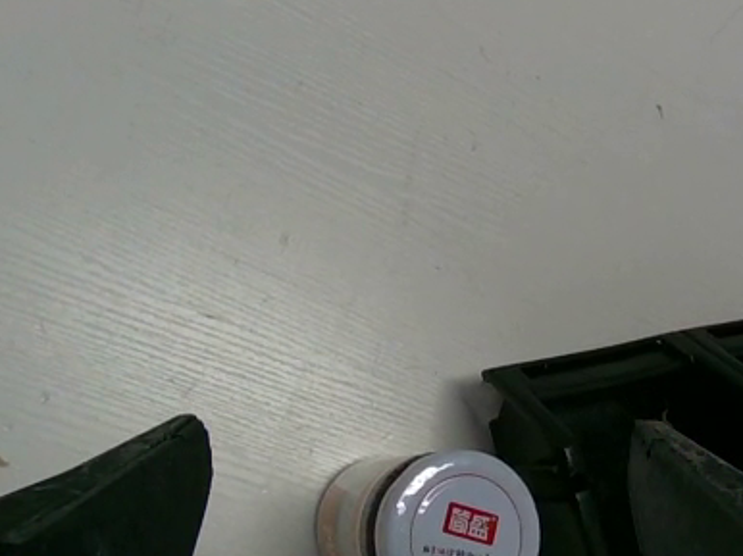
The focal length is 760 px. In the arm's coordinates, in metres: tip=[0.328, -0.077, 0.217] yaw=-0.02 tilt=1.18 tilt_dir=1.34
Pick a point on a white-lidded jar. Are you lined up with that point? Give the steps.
White-lidded jar: at (455, 533)
Going straight down, the gripper lands at: (221, 485)
Error right in the image ≈ 0.064 m
Error up in the image ≈ -0.020 m
Image right, in the arm's axes = (cos(yaw), sin(yaw)) = (cos(-0.02), sin(-0.02)) = (1.000, -0.020)
Image up, in the arm's axes = (-sin(yaw), cos(yaw)) = (0.020, 1.000)
Move = error right × image right + error up × image up = 0.064 × (1.000, -0.020) + (-0.020) × (0.020, 1.000) = (0.064, -0.021) m
Target = tip + move = (0.328, -0.077) + (0.064, -0.021) = (0.392, -0.098) m
Distance to move = √(0.064² + (-0.021)²) = 0.067 m
Lined up (within 0.02 m)? 0.067 ≥ 0.02, so no
